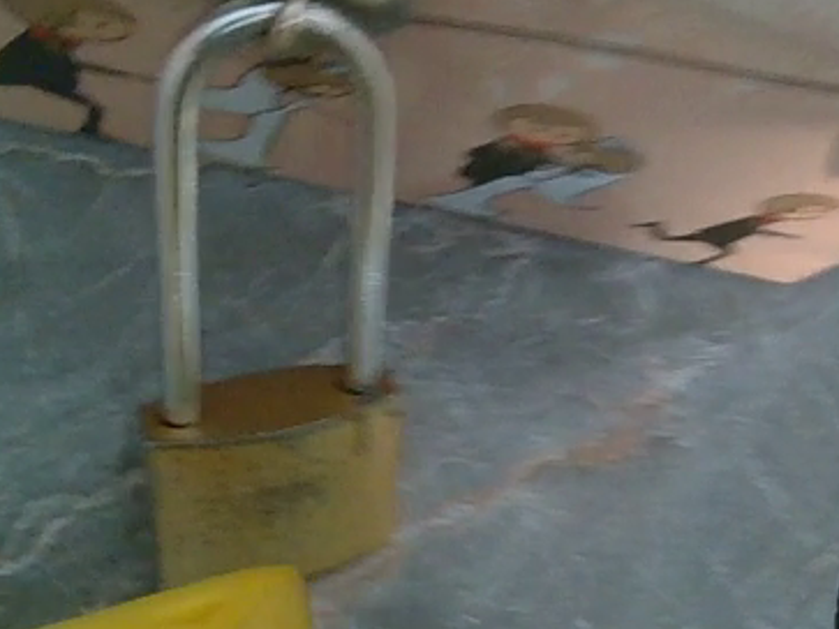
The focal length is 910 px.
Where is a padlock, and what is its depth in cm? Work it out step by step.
Position in the image: (271, 463)
Opposite edges: (163, 294), (385, 290)
Apparent size = sqrt((385 - 163)**2 + (294 - 290)**2) = 222 px
Physical size ~ 2.4 cm
Distance from the camera = focal length * physical size / apparent size = 910 * 2.4 / 222 = 9.8 cm
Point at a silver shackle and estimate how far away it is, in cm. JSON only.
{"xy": [239, 24], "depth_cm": 8.5}
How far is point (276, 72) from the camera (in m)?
0.109
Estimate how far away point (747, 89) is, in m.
0.110
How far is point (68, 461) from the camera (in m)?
0.115
